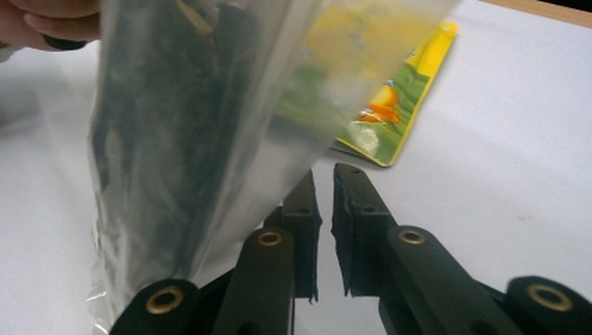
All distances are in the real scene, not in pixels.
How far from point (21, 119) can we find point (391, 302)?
1.078 ft

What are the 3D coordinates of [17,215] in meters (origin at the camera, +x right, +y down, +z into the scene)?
(-0.178, 0.031, 0.193)

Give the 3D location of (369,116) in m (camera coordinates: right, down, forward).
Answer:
(0.049, -0.034, 0.202)

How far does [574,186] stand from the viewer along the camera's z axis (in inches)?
6.95

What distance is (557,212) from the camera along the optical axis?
166 millimetres

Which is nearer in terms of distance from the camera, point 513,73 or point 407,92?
point 407,92

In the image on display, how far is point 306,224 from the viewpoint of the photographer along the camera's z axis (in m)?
0.078

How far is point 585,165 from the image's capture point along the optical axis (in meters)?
0.186

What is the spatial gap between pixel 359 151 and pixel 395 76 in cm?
7.4

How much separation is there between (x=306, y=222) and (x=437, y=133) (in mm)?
171

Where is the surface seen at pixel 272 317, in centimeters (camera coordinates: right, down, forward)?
(-0.4, 2.4, 4.9)

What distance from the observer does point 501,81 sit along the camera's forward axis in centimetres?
24.7

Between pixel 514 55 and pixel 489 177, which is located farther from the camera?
pixel 514 55

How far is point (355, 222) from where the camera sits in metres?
0.076

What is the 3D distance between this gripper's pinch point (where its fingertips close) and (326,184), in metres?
0.080

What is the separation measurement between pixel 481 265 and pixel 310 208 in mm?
118

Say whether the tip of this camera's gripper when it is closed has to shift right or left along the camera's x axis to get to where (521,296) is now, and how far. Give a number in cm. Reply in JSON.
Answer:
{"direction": "right", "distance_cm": 3.1}

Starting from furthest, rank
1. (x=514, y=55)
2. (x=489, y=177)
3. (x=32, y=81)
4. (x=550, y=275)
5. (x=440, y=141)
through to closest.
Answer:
1. (x=32, y=81)
2. (x=514, y=55)
3. (x=440, y=141)
4. (x=489, y=177)
5. (x=550, y=275)

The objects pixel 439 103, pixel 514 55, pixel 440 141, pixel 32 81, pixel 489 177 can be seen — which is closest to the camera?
pixel 489 177

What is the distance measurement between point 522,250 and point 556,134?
0.102 meters

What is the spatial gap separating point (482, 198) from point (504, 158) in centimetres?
4.0

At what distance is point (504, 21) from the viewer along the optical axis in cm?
31.4

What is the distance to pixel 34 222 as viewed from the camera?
189mm

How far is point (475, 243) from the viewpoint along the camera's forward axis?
0.520 feet

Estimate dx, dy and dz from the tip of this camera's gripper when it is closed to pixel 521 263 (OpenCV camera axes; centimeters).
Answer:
(10.4, 4.1, 3.8)

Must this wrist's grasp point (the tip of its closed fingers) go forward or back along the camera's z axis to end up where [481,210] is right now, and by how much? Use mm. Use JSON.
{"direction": "forward", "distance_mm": 59}

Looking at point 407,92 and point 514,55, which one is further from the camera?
point 514,55
